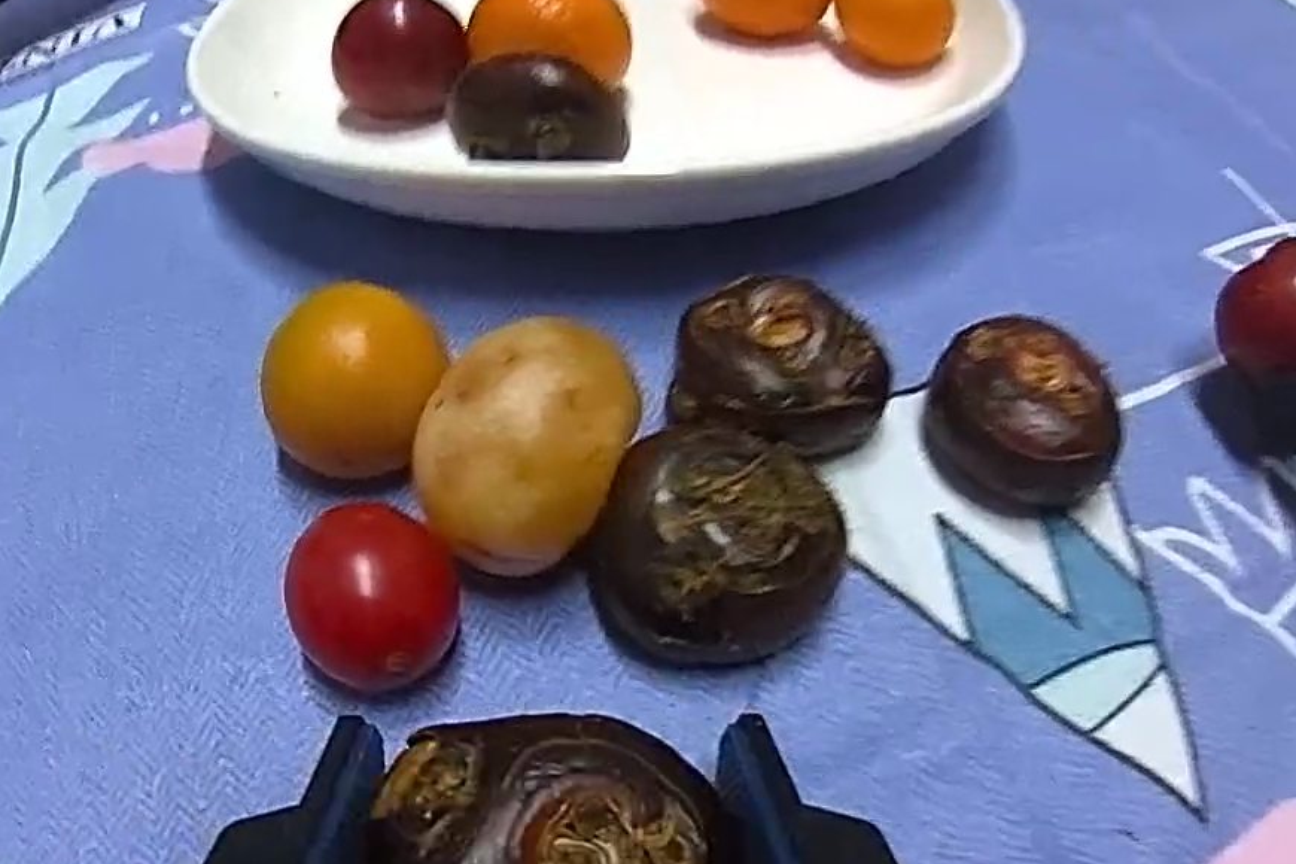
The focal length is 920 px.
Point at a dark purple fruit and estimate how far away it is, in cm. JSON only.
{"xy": [556, 863], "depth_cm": 9.8}
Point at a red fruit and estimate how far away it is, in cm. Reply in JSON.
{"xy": [1292, 312], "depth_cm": 13.8}
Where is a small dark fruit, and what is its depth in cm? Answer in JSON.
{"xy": [770, 358], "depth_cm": 16.1}
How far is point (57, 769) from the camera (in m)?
0.14
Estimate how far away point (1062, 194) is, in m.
0.22
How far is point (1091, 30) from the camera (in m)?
0.28
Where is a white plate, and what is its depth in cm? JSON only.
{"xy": [729, 130], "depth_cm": 23.3}
